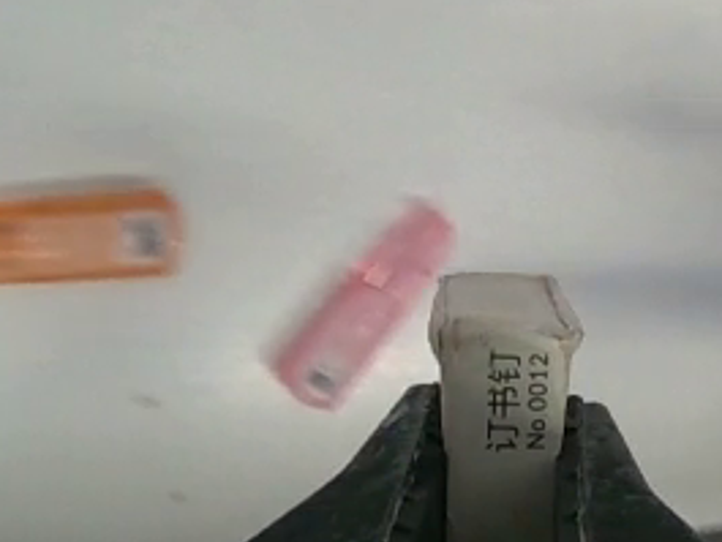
Operator: If you stretched a string from the spot at 475,159 straight to the spot at 205,20, how long would it be in inches? Leave out the unit.
Robot: 4.4
Operator: Any idea how far the spot at 31,507 is from the spot at 510,12 in inches? Leave out the unit.
Robot: 9.5
Operator: In the actual world, the spot at 595,431 is how far from the spot at 186,442 in inches? Leave out the unit.
Robot: 11.5
Operator: What's the depth to the spot at 205,20 in inches? Leave out the unit.
Robot: 14.1
Operator: Which one is more in the foreground, the spot at 510,12 or the spot at 644,497?
Robot: spot at 644,497
Operator: What distance is the spot at 595,431 from the camera at in inches? Leave out the unit.
Robot: 4.8
